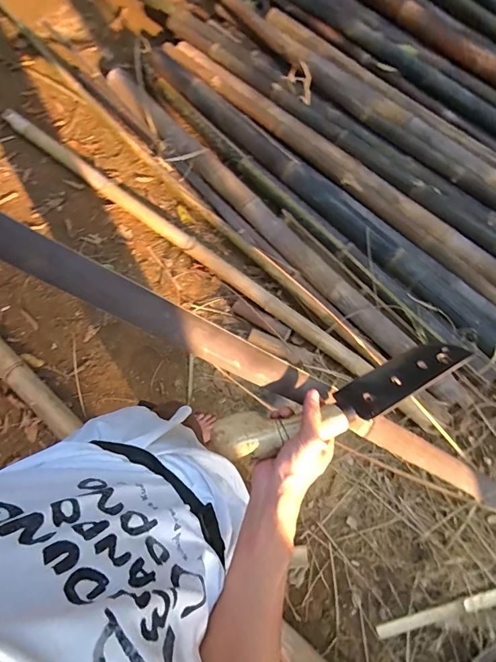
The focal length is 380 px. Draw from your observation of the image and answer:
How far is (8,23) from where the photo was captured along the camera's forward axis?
177.6 cm

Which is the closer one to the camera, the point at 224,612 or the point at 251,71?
the point at 224,612

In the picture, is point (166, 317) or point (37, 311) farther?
point (37, 311)

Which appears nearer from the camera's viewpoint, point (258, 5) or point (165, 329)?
point (165, 329)

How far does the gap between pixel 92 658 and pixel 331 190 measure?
1599 millimetres

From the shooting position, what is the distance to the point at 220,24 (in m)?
1.758

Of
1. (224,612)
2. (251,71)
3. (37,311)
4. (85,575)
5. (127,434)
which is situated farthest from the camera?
(251,71)

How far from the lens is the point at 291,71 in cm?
167.5

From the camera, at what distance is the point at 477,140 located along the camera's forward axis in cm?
162.7

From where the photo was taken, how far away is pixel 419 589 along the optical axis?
49.97 inches

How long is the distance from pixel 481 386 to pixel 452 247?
53.9 centimetres

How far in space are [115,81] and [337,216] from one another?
1209 millimetres

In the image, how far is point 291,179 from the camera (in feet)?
5.035

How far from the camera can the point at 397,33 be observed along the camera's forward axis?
5.741 ft

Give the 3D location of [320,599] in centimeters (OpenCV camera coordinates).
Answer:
(24.9, 91.4, 129.6)

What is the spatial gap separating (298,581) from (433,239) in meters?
1.351

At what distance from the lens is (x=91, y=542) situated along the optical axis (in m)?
0.263

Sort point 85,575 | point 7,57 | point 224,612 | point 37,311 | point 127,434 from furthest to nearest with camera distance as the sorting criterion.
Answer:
1. point 7,57
2. point 37,311
3. point 127,434
4. point 224,612
5. point 85,575

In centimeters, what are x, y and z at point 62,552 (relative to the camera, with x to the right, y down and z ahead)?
(-11.7, 14.0, 24.0)

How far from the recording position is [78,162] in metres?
1.729

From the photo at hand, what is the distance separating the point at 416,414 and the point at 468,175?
3.276 feet

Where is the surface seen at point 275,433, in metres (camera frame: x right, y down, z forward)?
(0.032, 0.119, 0.442)

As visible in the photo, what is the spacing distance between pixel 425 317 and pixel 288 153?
925mm
